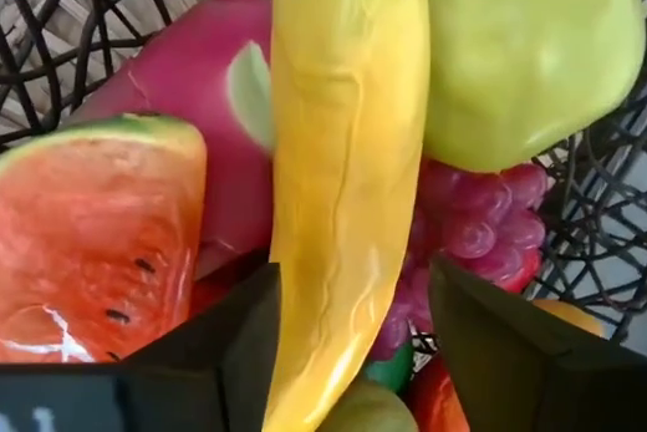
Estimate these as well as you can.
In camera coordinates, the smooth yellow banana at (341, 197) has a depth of 0.098 m.
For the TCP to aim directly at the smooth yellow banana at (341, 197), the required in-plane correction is 0.004 m to the left and 0.024 m up.
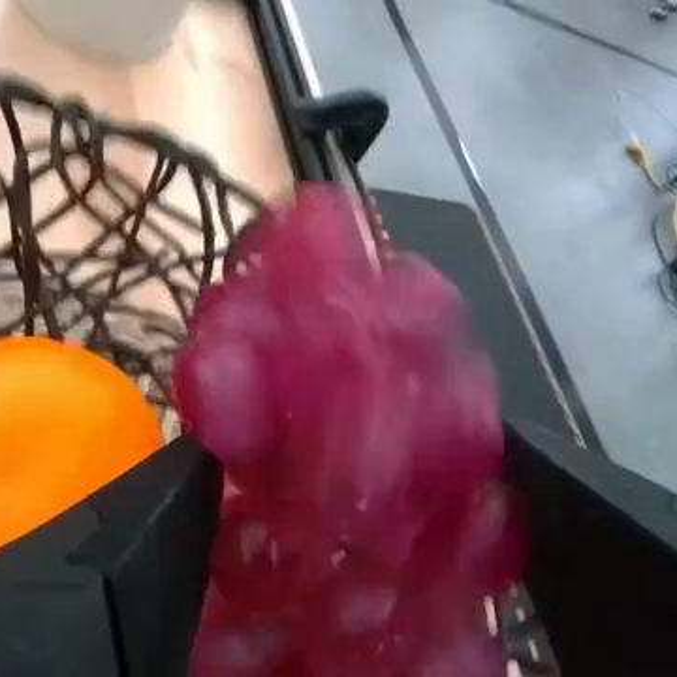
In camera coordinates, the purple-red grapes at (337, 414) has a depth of 0.087 m.
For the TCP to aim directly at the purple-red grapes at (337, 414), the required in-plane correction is 0.005 m to the left and 0.015 m up.
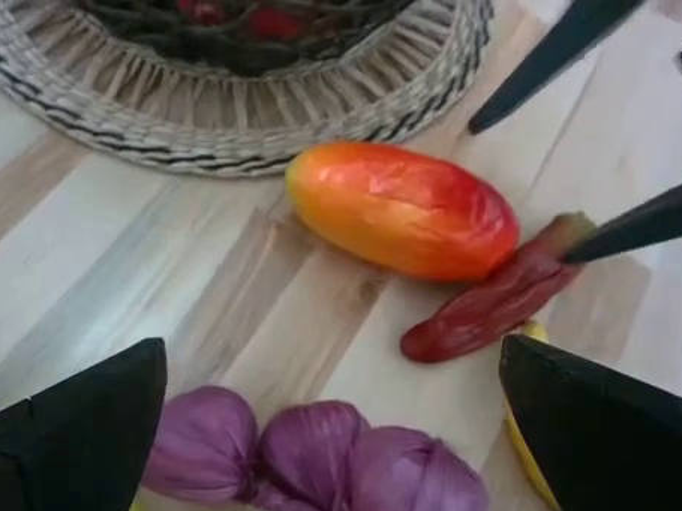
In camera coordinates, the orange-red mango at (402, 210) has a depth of 0.224 m.
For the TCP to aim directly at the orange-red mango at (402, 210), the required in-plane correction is 0.041 m to the right and 0.007 m up.
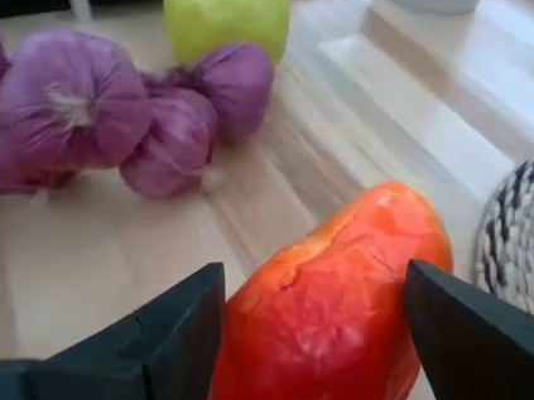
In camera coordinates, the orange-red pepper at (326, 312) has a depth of 0.101 m.
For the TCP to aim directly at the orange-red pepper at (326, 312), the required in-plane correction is 0.002 m to the right and 0.003 m down.
